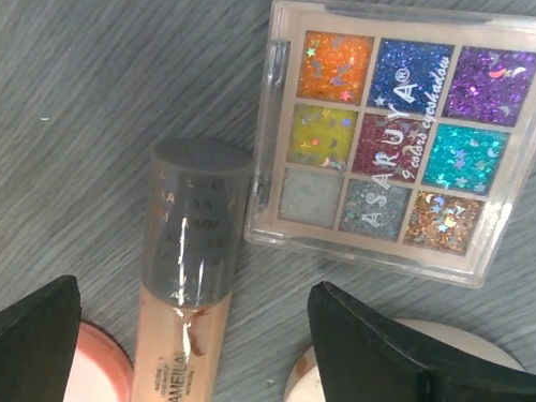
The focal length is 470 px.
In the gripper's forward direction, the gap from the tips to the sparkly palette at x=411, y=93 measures 1 inch.
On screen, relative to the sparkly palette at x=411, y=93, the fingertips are lower.
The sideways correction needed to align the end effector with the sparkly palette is 2 inches right.
